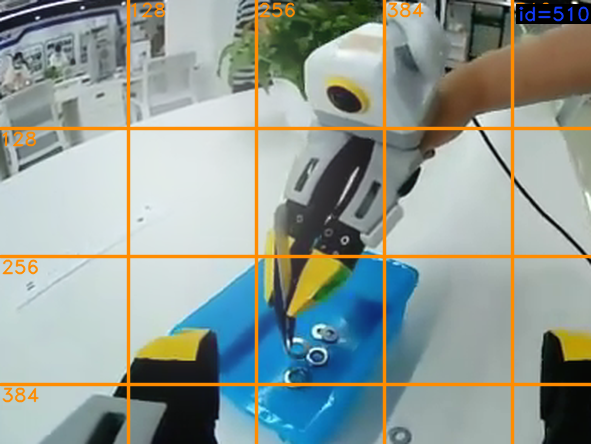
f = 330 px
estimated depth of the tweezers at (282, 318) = 21.0 cm
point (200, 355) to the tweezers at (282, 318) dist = 11.9 cm
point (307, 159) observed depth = 22.4 cm
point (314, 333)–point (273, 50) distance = 57.9 cm
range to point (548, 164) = 54.5 cm
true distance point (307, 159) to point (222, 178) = 35.1 cm
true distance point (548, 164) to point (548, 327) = 50.5 cm
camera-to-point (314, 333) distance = 26.4 cm
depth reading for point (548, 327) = 22.7 cm
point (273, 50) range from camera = 62.1 cm
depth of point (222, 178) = 54.7 cm
